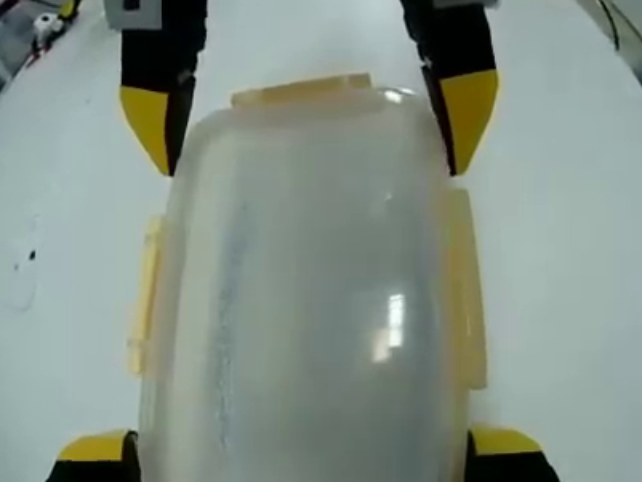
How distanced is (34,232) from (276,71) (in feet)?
0.907

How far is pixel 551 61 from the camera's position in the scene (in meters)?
0.213

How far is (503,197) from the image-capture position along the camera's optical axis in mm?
175

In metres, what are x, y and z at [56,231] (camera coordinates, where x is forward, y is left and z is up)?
(0.239, 0.236, 0.015)

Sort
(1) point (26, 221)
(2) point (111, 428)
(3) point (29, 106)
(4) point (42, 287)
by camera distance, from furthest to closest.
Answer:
(3) point (29, 106) > (1) point (26, 221) > (4) point (42, 287) > (2) point (111, 428)

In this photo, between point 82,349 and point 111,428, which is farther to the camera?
point 82,349

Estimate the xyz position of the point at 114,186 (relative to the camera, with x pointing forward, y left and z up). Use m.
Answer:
(0.239, 0.167, 0.048)

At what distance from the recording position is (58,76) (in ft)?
1.328

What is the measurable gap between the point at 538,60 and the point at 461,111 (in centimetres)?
21.0

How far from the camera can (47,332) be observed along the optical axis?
199 millimetres

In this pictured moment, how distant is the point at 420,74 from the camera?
223mm

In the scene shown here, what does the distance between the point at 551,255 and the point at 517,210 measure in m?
0.032

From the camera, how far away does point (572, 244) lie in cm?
15.6

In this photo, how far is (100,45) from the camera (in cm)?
39.7

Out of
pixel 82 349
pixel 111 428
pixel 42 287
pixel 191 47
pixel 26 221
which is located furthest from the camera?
pixel 26 221

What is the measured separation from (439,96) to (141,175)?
22.2cm

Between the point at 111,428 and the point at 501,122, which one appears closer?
the point at 111,428

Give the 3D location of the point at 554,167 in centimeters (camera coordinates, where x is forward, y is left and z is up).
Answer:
(17.6, -14.9, 5.0)

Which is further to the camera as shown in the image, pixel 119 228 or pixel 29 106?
pixel 29 106

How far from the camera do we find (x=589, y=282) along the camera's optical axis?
0.146m

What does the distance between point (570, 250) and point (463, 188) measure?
7.4 centimetres

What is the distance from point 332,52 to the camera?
0.817 ft

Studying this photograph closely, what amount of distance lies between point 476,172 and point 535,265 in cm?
6.4
